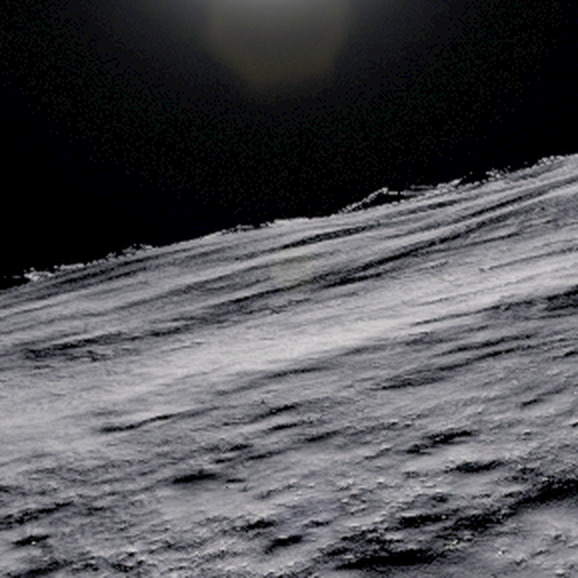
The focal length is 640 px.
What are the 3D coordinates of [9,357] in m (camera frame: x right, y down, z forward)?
(-13.12, 3.36, 30.09)

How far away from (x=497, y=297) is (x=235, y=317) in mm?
13825

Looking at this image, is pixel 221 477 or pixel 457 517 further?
pixel 221 477

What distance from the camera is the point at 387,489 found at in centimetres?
691

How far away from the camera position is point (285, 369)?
15055mm

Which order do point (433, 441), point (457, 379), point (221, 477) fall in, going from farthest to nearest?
point (457, 379) > point (221, 477) > point (433, 441)

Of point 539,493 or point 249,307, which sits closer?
point 539,493

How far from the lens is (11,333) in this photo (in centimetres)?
4198

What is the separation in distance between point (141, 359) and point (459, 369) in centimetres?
1438

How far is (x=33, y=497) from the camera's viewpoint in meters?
10.0

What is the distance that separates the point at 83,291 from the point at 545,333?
70.8 metres

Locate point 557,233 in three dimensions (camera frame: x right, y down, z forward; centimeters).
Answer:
(993, -192, 2401)

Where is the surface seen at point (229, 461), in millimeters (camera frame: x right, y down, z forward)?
(-896, 2612, 9332)

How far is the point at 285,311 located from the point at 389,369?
1365cm

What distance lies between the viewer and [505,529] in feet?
17.8

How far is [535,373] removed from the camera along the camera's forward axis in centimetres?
973

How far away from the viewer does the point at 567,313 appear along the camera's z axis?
13.2 metres

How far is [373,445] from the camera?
843 cm

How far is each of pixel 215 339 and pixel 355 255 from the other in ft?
55.4

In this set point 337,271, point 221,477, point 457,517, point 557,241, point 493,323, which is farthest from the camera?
point 337,271

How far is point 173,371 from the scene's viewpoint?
18.8m

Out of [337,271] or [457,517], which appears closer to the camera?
[457,517]

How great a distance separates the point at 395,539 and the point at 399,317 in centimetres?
1278
